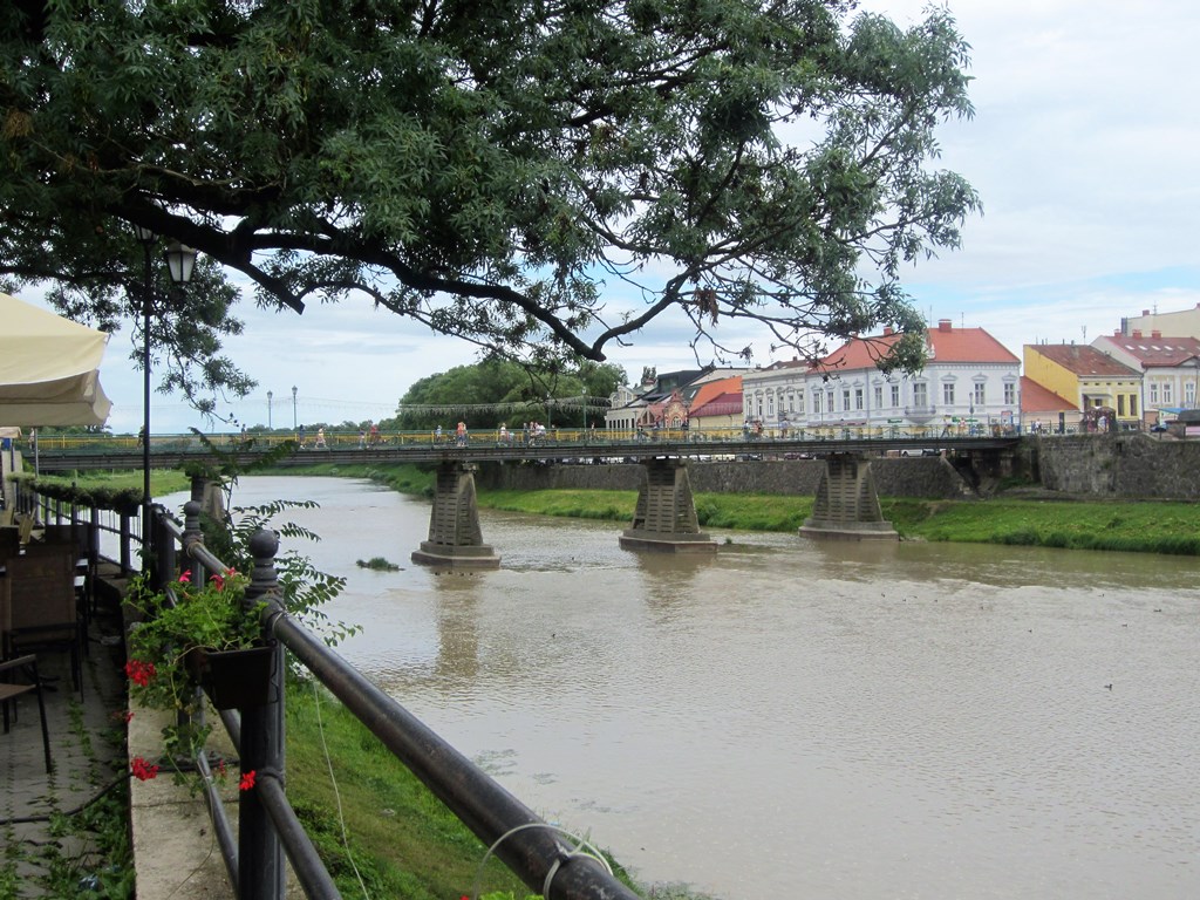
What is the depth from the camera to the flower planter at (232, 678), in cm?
264.6
